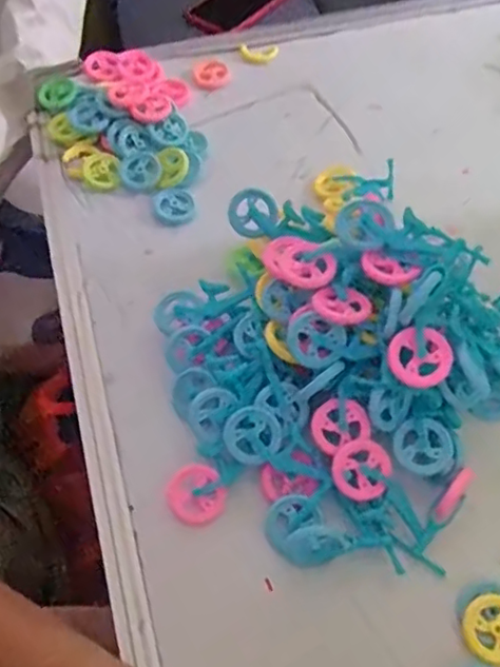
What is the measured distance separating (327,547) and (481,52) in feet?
1.398

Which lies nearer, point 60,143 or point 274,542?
point 274,542

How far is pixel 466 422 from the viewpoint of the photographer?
0.357 m

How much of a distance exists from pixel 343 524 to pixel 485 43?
1.403 ft

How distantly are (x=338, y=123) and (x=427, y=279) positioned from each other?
23.3 centimetres

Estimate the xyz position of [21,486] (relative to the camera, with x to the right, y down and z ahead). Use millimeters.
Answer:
(-233, 157, 664)

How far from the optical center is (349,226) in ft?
1.129

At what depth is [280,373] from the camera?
1.164 feet

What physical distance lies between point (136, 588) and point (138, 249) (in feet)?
0.716

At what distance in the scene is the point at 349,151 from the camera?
0.490 metres

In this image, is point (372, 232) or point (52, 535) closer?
point (372, 232)

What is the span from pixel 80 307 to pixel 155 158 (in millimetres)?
126

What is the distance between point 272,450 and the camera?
34.2 cm

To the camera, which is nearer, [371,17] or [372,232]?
[372,232]

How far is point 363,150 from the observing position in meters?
0.491

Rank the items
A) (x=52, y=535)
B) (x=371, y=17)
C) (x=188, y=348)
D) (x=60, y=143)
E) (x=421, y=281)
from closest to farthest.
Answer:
(x=421, y=281), (x=188, y=348), (x=60, y=143), (x=371, y=17), (x=52, y=535)

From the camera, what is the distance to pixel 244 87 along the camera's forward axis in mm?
526

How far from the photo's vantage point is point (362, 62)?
533mm

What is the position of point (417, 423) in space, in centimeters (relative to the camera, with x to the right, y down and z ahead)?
(8.5, 4.6, 33.6)

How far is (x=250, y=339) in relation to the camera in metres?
0.371

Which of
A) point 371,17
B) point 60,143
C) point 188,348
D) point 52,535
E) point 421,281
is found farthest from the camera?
point 52,535

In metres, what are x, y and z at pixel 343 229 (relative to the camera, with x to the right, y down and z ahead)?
(0.049, -0.054, 0.346)

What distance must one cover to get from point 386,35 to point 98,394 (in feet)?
1.276
